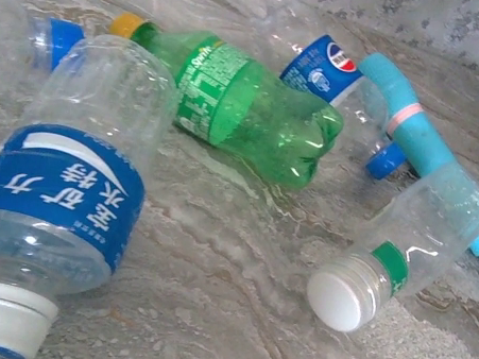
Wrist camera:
If the image were rotated by 180 degrees, would the small bottle located at x=404, y=249 lie to the left or right of the white cap located at x=2, y=322?

left

To push the white cap located at x=2, y=322 aside, should the gripper travel along the left or right part of the frame?

left

Is `depth(the white cap located at x=2, y=322) - depth(the small bottle located at x=404, y=249)` negative or positive?

negative

